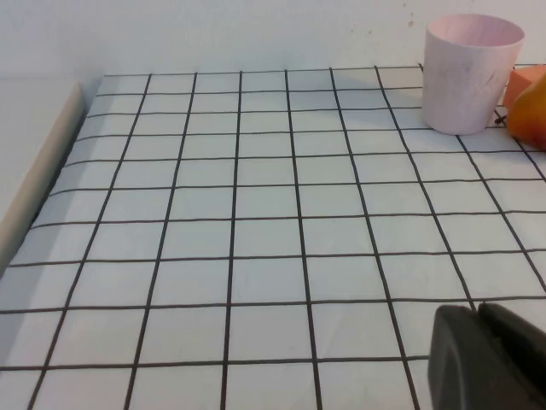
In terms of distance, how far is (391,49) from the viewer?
56.4 centimetres

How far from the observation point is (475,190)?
0.405 m

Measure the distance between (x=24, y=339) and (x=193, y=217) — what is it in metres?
0.136

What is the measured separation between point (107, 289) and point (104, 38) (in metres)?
0.316

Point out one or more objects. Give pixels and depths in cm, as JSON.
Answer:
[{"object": "orange", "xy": [531, 110], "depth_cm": 42.6}]

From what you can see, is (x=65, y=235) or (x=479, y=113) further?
(x=479, y=113)

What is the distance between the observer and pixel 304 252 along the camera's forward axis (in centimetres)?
35.4

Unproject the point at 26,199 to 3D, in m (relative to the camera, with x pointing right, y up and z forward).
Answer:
(-0.193, 0.008, 0.405)

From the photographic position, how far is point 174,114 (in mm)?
501

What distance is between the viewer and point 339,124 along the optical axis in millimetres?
485

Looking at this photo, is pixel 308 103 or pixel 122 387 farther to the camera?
pixel 308 103

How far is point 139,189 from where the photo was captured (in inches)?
16.14

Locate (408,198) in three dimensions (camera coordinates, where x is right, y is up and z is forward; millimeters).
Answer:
(102, 9, 398)

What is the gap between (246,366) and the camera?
28.6 centimetres

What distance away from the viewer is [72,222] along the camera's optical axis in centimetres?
38.0

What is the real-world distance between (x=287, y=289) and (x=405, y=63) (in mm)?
352

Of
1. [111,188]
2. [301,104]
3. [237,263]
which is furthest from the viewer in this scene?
[301,104]

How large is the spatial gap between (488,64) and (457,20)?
0.242 ft
